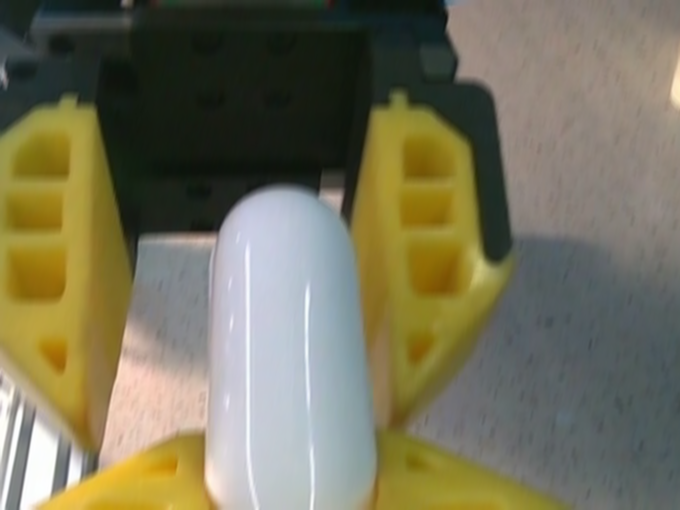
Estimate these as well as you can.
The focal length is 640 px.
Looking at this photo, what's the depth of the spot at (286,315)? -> 83 millimetres
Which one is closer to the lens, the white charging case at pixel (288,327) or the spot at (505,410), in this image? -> The white charging case at pixel (288,327)
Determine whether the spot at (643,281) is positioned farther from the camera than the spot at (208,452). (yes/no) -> Yes
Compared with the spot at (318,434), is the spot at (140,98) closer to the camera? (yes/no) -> No
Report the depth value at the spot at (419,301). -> 115 millimetres
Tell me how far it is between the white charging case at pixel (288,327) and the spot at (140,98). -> 87 millimetres
